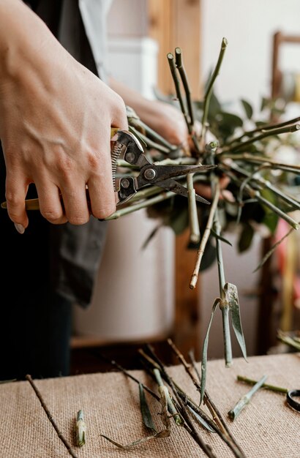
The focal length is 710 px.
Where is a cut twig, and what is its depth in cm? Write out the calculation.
Pixel: (210, 91)
Opposite edges: (201, 149), (223, 38)
Size in pixels = √((223 - 201)² + (149 - 38)²) = 113 px
True size ≈ 9.2 cm
Distance from the camera = focal length × true size / size in pixels = 710 × 9.2 / 113 = 57.8 cm
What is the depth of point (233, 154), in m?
0.643
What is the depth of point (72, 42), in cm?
65.0
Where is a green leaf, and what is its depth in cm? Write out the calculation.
Pixel: (205, 353)
Opposite edges: (200, 402), (216, 298)
Size in pixels = √((216 - 200)² + (402 - 298)²) = 105 px
True size ≈ 6.8 cm
Distance from the camera = focal length × true size / size in pixels = 710 × 6.8 / 105 = 46.0 cm
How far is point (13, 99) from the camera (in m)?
0.450
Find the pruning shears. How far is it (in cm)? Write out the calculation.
Pixel: (146, 169)
Opposite edges: (111, 156), (208, 202)
Size in pixels = √((208 - 111)² + (202 - 156)²) = 107 px
True size ≈ 7.6 cm
Distance from the camera = focal length × true size / size in pixels = 710 × 7.6 / 107 = 50.4 cm
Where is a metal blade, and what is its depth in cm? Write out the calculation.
Pixel: (177, 170)
Opposite edges: (156, 173), (216, 166)
Size in pixels = √((216 - 156)² + (173 - 166)²) = 60 px
True size ≈ 4.3 cm
Distance from the camera = focal length × true size / size in pixels = 710 × 4.3 / 60 = 50.9 cm
